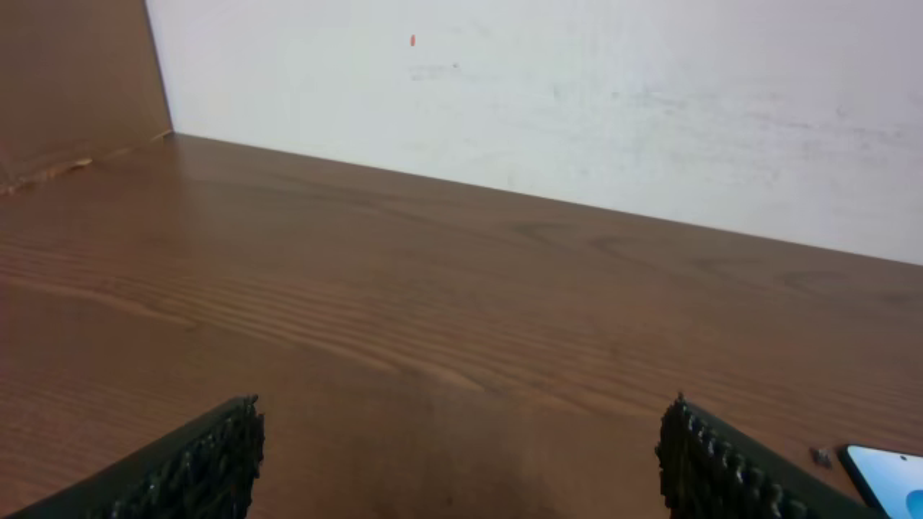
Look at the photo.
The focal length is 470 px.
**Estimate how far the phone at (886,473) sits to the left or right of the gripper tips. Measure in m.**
right by 0.26 m

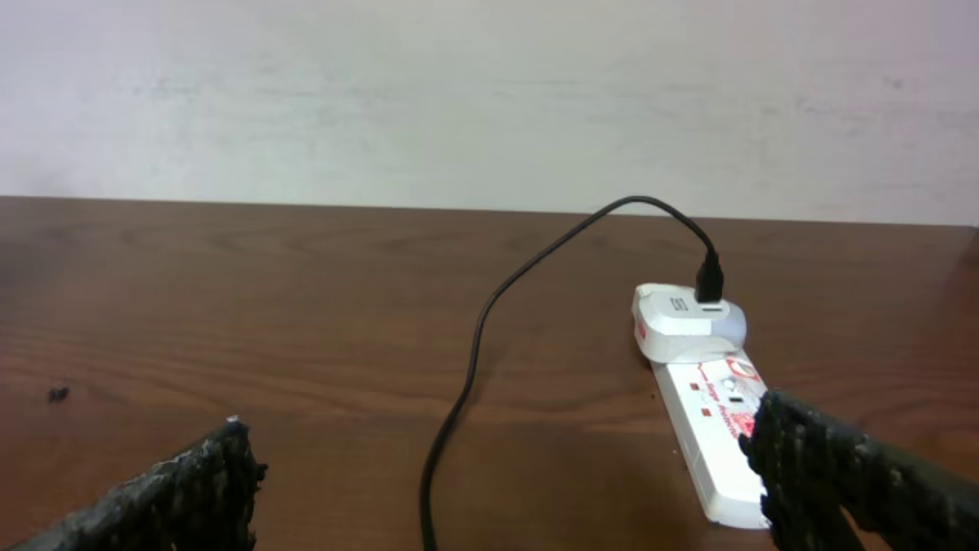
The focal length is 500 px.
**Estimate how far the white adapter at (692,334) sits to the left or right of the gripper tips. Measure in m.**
right by 0.13 m

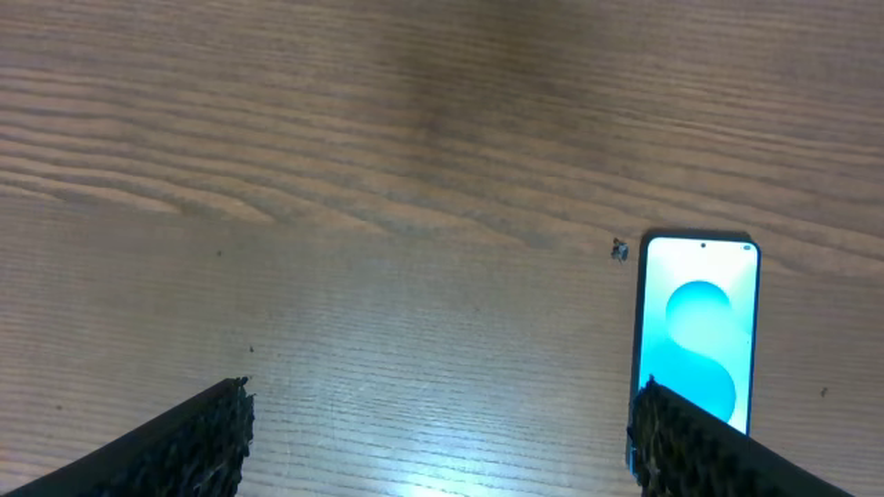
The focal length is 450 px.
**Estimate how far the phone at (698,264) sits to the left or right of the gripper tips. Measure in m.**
right by 0.16 m

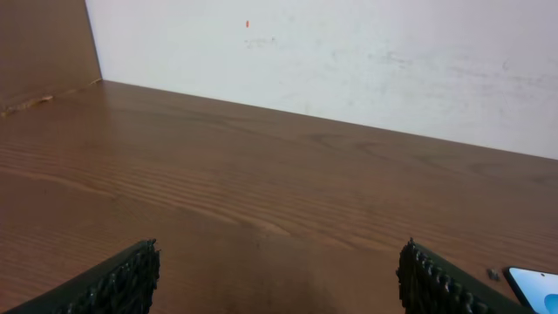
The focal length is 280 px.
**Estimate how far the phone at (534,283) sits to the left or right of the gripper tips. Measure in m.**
right by 0.26 m

